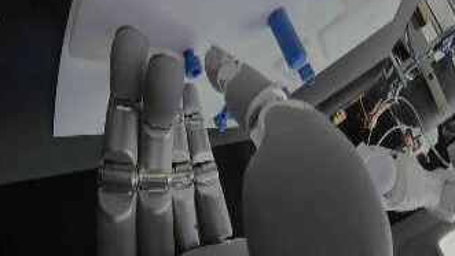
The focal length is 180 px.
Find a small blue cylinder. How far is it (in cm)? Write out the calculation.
Position in the image: (279, 24)
Opposite edges: (274, 11), (300, 66)
Span in the image = sqrt((300 - 274)**2 + (66 - 11)**2) = 61 px
Real span ~ 4.1 cm
Distance = focal length * real span / span in the image = 180 * 4.1 / 61 = 12.1 cm
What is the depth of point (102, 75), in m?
0.113
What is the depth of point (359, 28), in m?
0.236
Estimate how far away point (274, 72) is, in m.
0.250
